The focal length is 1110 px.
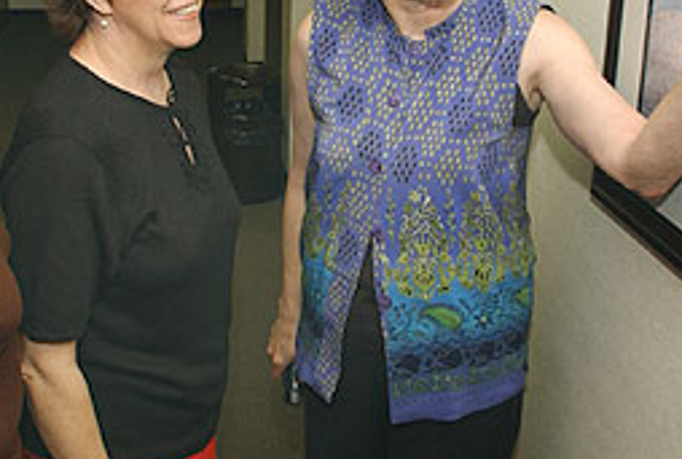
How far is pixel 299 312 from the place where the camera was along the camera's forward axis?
6.63 feet

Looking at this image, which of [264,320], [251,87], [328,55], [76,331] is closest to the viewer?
[76,331]

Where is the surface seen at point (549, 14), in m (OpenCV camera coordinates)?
(0.30, -0.31, 1.58)

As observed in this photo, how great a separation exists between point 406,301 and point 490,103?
1.03 feet

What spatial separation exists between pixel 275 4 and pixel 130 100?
5.40 meters

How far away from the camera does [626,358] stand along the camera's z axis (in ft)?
5.33

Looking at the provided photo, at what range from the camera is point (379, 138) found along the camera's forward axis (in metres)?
1.61

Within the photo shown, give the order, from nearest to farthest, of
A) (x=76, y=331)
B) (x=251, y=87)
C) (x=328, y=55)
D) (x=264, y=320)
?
(x=76, y=331)
(x=328, y=55)
(x=264, y=320)
(x=251, y=87)

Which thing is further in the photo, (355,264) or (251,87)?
(251,87)

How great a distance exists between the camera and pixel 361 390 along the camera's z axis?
173 centimetres

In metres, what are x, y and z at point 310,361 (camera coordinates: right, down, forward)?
(-0.05, 0.21, 1.78)

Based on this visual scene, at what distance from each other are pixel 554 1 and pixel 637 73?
15.4 inches

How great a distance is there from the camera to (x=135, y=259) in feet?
4.73

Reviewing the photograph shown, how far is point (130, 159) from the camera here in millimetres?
1431

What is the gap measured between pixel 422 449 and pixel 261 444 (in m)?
1.49

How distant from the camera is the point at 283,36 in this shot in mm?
6029

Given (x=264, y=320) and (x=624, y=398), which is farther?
(x=264, y=320)

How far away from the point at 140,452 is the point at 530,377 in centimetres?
81

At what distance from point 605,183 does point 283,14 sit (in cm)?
423

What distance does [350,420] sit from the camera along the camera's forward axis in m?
1.77

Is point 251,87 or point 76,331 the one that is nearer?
point 76,331

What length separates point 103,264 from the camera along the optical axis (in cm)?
142

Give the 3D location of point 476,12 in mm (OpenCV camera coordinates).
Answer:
(197, -316, 1588)
